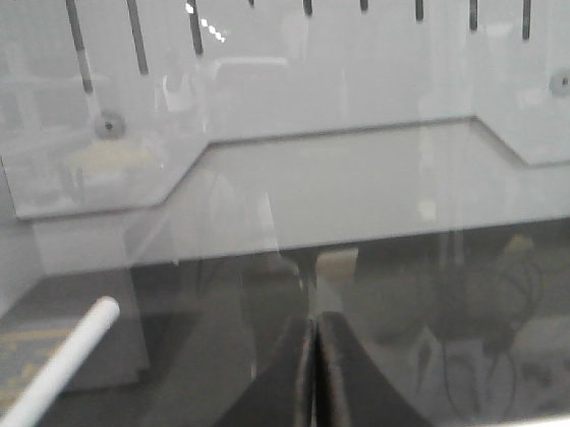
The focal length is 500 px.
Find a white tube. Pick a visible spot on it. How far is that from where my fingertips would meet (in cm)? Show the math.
Where the fingertips would meet: pixel (316, 344), depth ≈ 12.0 cm
White tube: pixel (35, 401), depth ≈ 53.6 cm
Forward = object depth - fingertip depth = 53.6 - 12.0 = 41.6 cm
Right of the fingertips ≈ -29.8 cm
Down from the fingertips ≈ 16.4 cm
Total distance = √(forward² + right² + down²) = √(41.6² + (-29.8)² + 16.4²) = 53.7 cm
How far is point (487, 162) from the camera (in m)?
1.00
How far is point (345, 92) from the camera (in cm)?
92.4
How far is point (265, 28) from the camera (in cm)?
88.2
